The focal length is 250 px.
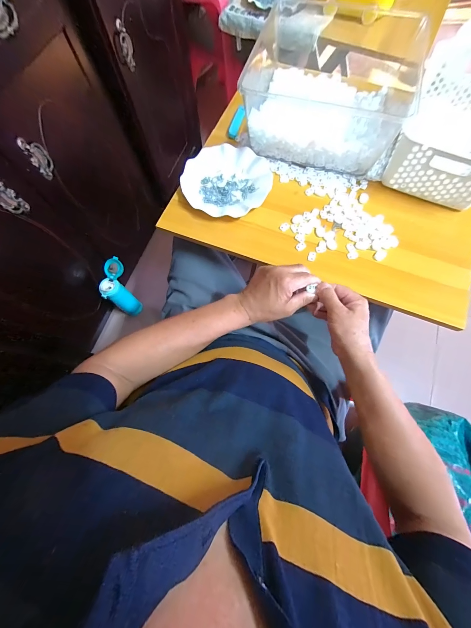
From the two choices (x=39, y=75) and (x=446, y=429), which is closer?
(x=39, y=75)

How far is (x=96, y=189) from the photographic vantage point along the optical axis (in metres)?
0.714

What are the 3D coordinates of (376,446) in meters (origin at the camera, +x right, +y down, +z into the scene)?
(0.190, 0.179, 0.341)

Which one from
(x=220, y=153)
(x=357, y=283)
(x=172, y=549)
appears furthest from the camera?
(x=220, y=153)

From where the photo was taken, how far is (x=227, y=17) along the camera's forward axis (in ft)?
2.526

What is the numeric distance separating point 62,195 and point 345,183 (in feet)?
2.195

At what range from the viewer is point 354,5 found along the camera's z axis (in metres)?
0.702

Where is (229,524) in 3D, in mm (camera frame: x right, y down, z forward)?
(-4, 151, 181)

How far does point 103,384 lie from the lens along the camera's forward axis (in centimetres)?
31.7

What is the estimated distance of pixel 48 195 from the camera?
1.956 ft

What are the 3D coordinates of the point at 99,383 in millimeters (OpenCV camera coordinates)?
(-169, 86, 313)

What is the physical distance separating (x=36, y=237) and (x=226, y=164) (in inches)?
19.45

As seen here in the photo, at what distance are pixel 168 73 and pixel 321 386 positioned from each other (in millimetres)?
1020

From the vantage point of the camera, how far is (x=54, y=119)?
0.550m

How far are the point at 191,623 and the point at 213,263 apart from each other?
52.3 cm

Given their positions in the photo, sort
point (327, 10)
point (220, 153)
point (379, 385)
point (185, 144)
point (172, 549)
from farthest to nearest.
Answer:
point (185, 144) → point (327, 10) → point (220, 153) → point (379, 385) → point (172, 549)

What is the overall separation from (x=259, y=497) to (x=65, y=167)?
775mm

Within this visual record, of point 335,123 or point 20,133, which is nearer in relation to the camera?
point 20,133

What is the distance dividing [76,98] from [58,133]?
3.84 inches

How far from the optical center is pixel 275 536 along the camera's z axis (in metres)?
0.183

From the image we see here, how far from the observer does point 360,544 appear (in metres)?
0.206

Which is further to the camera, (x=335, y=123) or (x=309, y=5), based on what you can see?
(x=309, y=5)

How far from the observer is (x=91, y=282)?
0.822 meters
